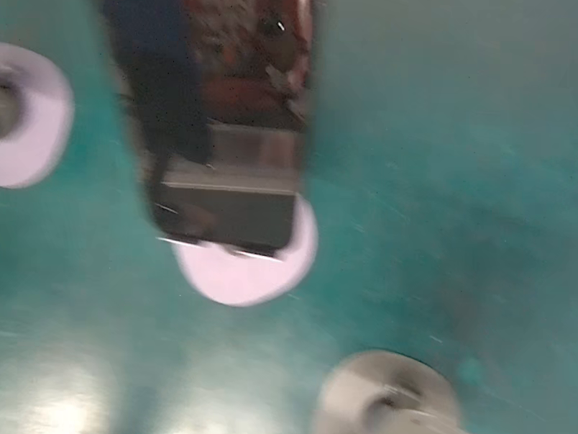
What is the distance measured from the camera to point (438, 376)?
28.9 centimetres

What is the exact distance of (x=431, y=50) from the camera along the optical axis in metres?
0.300

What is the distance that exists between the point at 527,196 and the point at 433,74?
0.088 metres

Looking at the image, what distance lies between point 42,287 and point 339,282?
0.609ft

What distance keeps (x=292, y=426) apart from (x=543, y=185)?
20.1 cm

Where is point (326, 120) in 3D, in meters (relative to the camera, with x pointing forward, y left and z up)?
(0.300, -0.023, 0.056)

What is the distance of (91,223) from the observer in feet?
0.982

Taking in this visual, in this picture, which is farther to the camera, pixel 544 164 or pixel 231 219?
pixel 544 164

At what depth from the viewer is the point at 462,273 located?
11.52 inches

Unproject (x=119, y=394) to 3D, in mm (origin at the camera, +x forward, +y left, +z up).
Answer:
(293, 104, -101)

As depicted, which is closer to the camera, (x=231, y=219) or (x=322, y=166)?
(x=231, y=219)

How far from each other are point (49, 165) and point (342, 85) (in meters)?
0.191

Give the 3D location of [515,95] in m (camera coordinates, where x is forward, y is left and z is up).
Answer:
(0.298, -0.136, 0.069)

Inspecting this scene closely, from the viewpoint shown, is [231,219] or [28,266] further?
[28,266]

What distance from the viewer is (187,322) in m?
0.294

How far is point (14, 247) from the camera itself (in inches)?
11.79

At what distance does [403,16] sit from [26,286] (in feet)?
0.928

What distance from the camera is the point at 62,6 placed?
308 mm

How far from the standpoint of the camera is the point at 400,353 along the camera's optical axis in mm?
291

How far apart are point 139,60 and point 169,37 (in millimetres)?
14

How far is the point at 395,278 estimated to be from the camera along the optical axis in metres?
0.293
